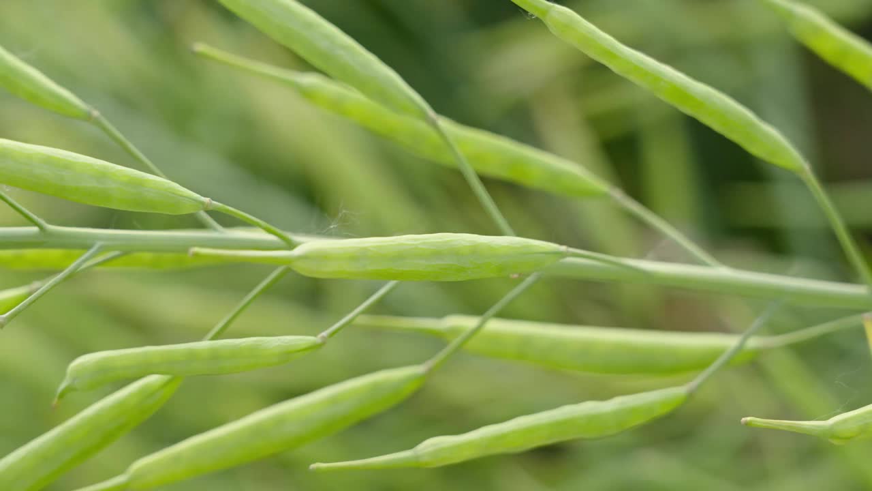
Checking: how far is the pod tip at (x=371, y=462) from the pale green pod at (x=427, y=138)?
a) 2.1 cm
b) 13.6 cm
c) 3.9 cm
d) 7.3 cm
-> c
How wide is the pale green pod at (x=427, y=138), for grasping purposes (cm)?
-> 0.5 cm
The curved seed pod at (x=598, y=344) — how wide is it in reality (cm)?
-> 0.5 cm
